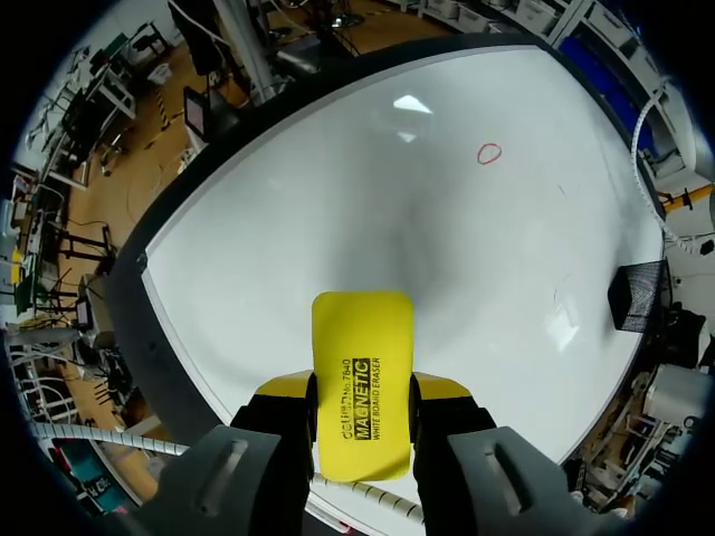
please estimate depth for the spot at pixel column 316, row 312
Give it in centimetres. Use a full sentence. In this image, the depth of the spot at pixel column 316, row 312 is roughly 10.0 centimetres.
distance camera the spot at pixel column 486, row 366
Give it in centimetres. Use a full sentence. From the viewpoint of this photo, the spot at pixel column 486, row 366 is 18.0 centimetres away.
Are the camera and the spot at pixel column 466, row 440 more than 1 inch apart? yes
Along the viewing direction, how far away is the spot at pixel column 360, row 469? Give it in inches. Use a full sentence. The spot at pixel column 360, row 469 lies at roughly 3.3 inches from the camera.
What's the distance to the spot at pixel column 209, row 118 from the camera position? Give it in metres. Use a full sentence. The distance between the lens and the spot at pixel column 209, row 118 is 0.588 metres.
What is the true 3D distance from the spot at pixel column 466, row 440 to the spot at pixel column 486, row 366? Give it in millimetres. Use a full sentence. The spot at pixel column 486, row 366 lies at a distance from the spot at pixel column 466, row 440 of about 158 millimetres.
